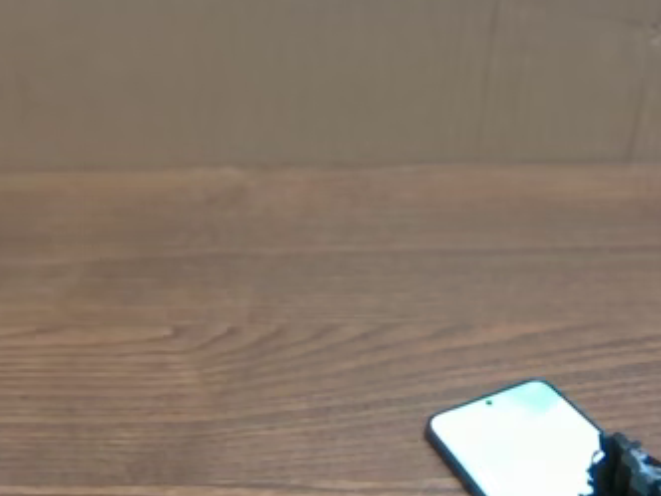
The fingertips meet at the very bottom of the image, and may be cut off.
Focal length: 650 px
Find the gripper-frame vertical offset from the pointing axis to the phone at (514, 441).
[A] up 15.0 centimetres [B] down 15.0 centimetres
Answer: B
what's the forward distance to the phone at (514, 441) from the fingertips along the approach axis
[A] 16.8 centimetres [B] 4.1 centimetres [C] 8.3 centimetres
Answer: A
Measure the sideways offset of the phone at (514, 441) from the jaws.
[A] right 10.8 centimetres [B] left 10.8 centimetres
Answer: A
